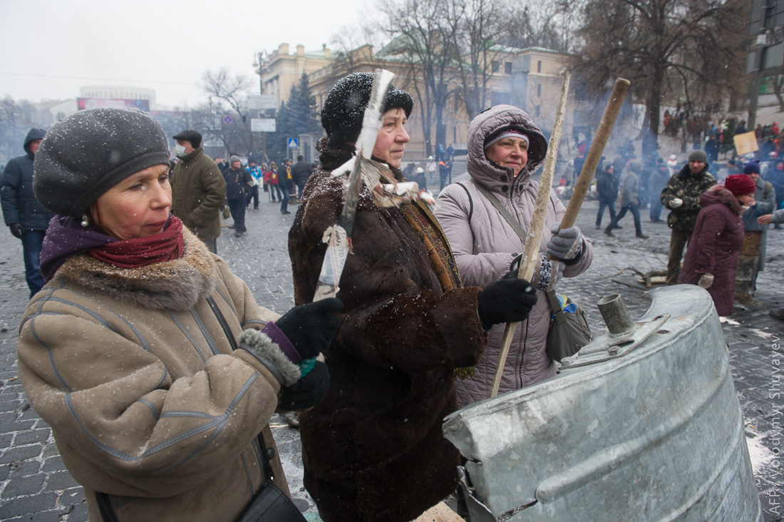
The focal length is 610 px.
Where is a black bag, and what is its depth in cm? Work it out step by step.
Pixel: (566, 328)
Edge pixels: (564, 296), (566, 356)
Apparent span = √((566 - 564)² + (356 - 296)²) = 60 px
Real span ≈ 18.2 cm
Depth = focal length · real span / apparent span = 610 · 18.2 / 60 = 185.0 cm
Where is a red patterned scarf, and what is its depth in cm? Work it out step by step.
Pixel: (144, 248)
Edge pixels: (88, 254), (183, 239)
Apparent span = √((183 - 88)² + (254 - 239)²) = 96 px
Real span ≈ 17.7 cm
Depth = focal length · real span / apparent span = 610 · 17.7 / 96 = 112.5 cm
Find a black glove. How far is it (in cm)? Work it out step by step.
Pixel: (311, 326)
Edge pixels: (291, 341), (342, 302)
Apparent span = √((342 - 291)² + (341 - 302)²) = 64 px
Real span ≈ 11.2 cm
Depth = focal length · real span / apparent span = 610 · 11.2 / 64 = 106.8 cm
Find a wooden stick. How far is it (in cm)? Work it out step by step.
Pixel: (536, 224)
Edge pixels: (494, 396), (569, 71)
Apparent span = √((569 - 494)² + (396 - 71)²) = 334 px
Real span ≈ 76.9 cm
Depth = focal length · real span / apparent span = 610 · 76.9 / 334 = 140.4 cm
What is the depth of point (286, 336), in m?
1.05
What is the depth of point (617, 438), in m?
0.91
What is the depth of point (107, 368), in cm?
97.2
